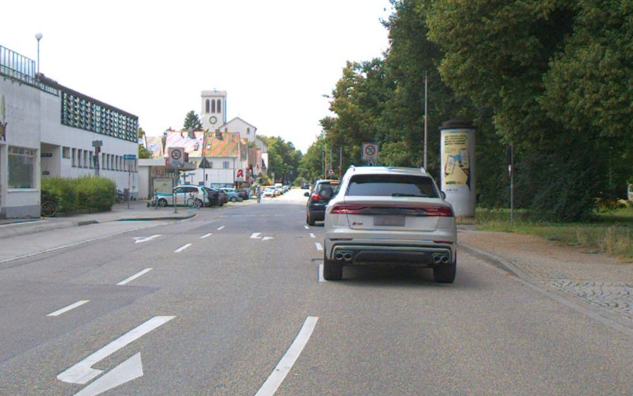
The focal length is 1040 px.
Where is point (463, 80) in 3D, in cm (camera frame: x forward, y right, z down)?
(2549, 358, -274)

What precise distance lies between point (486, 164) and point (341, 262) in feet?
120

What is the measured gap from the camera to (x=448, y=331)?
34.2 ft

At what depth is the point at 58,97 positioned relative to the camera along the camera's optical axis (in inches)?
2596

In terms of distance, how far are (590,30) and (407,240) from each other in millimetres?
10521

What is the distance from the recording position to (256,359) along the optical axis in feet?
27.7

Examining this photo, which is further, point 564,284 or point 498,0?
point 498,0

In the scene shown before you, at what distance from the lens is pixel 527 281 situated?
16292 millimetres

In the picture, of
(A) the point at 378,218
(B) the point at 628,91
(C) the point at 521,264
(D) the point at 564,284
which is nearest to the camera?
(A) the point at 378,218

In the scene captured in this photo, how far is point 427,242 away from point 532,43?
33.8 feet

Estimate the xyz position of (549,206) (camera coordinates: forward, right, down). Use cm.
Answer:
(4024, 894, 29)

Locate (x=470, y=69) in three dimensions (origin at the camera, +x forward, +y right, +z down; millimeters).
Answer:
(25170, 3722, -2949)

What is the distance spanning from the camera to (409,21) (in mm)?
43157

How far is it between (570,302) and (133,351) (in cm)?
649

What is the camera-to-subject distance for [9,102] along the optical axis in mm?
37579

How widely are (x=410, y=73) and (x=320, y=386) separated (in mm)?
40714

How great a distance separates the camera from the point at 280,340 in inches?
372

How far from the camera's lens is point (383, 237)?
1441 centimetres

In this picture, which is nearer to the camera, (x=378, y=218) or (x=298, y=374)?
(x=298, y=374)

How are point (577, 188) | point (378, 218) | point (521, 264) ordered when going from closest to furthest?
point (378, 218) < point (521, 264) < point (577, 188)

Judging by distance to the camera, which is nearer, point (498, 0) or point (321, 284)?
point (321, 284)

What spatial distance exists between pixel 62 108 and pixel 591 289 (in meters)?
56.1

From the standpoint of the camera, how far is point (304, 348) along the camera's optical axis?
9111mm
